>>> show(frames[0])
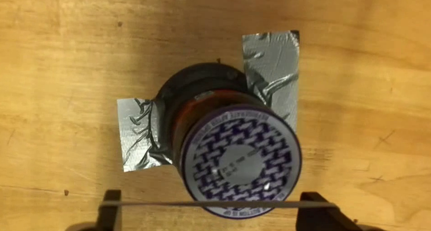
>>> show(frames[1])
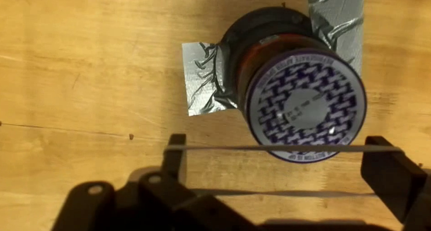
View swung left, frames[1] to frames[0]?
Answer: no
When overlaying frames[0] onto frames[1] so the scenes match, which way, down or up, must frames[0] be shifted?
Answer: up
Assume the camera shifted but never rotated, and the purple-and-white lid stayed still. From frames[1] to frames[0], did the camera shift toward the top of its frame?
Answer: yes
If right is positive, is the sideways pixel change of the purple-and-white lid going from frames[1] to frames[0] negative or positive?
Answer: negative
